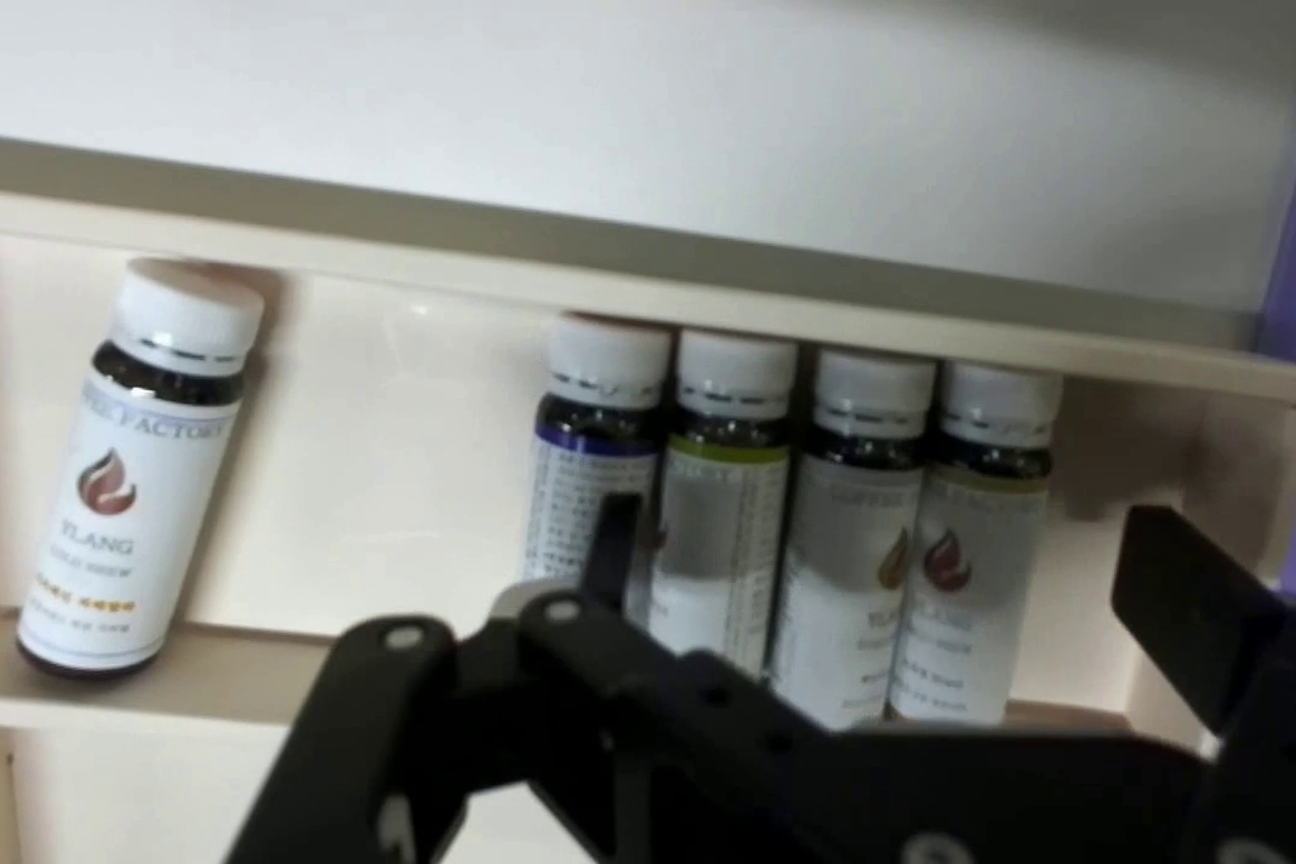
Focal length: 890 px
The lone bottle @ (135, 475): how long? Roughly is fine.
0.08 metres

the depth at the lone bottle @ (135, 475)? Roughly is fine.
0.16 metres

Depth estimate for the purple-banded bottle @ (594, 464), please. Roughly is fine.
0.16 metres

